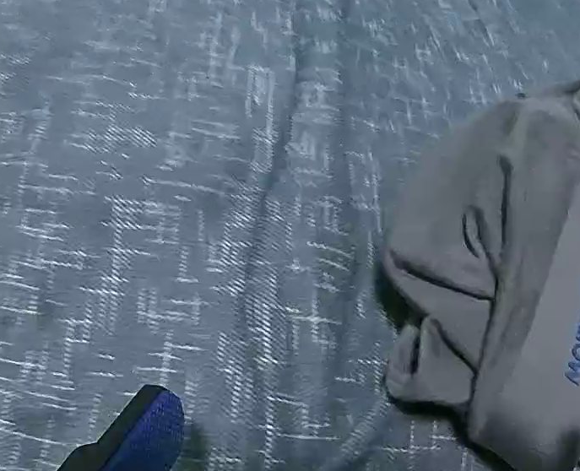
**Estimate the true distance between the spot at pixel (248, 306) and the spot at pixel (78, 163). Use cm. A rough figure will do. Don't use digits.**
eight centimetres

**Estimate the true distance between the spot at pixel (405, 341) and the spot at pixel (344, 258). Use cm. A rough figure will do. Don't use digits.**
three centimetres

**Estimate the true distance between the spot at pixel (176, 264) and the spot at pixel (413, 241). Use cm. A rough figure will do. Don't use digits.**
eight centimetres

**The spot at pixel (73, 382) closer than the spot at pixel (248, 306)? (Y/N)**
Y

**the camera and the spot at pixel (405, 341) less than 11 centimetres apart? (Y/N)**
N

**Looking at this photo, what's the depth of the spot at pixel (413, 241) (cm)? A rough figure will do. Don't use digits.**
sixteen centimetres

